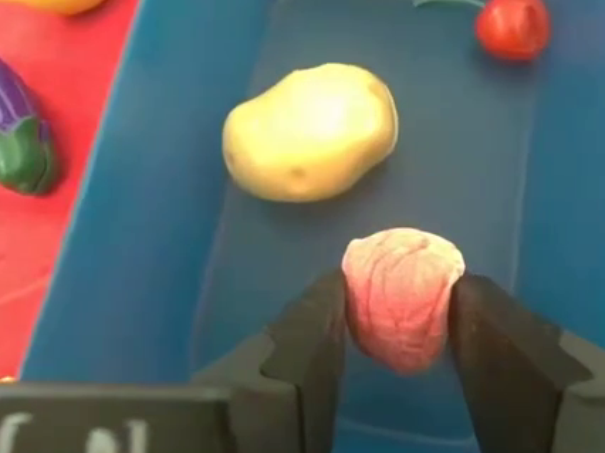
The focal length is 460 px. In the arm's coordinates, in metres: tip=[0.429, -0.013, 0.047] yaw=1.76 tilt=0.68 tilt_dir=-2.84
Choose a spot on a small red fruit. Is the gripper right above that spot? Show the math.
Small red fruit: at (511, 23)
Spot straight below the gripper: (391, 305)
Offset right in the picture ≈ 0.044 m
Offset up in the picture ≈ 0.103 m
Picture right, in the arm's axes = (cos(yaw), sin(yaw)) = (cos(1.76), sin(1.76)) = (-0.188, 0.982)
Picture up, in the arm's axes = (-sin(yaw), cos(yaw)) = (-0.982, -0.188)
Move = offset right × picture right + offset up × picture up = 0.044 × (-0.188, 0.982) + 0.103 × (-0.982, -0.188) = (-0.109, 0.024) m
Goal = tip + move = (0.429, -0.013) + (-0.109, 0.024) = (0.320, 0.011) m
Distance to move = √((-0.109)² + 0.024²) = 0.112 m
Lined up (within 0.02 m)? 0.112 ≥ 0.02, so no
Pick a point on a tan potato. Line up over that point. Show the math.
Tan potato: at (308, 132)
Spot straight below the gripper: (391, 305)
Offset right in the picture ≈ -0.024 m
Offset up in the picture ≈ 0.055 m
Picture right, in the arm's axes = (cos(yaw), sin(yaw)) = (cos(1.76), sin(1.76)) = (-0.188, 0.982)
Picture up, in the arm's axes = (-sin(yaw), cos(yaw)) = (-0.982, -0.188)
Move = offset right × picture right + offset up × picture up = -0.024 × (-0.188, 0.982) + 0.055 × (-0.982, -0.188) = (-0.049, -0.034) m
Goal = tip + move = (0.429, -0.013) + (-0.049, -0.034) = (0.380, -0.047) m
Distance to move = √((-0.049)² + (-0.034)²) = 0.060 m
Lined up already (within 0.02 m)? 0.060 ≥ 0.02, so no
